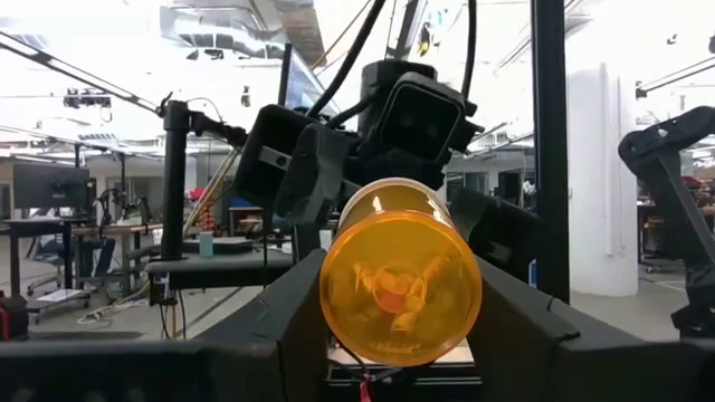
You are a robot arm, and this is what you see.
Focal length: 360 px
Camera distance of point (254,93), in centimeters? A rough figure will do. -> 449 centimeters
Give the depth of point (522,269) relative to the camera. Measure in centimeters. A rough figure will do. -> 22 centimeters
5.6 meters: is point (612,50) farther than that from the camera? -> nope
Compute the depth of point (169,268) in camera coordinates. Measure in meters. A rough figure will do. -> 0.83 meters
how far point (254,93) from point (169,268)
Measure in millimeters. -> 4063 millimeters
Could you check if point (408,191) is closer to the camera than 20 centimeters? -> yep
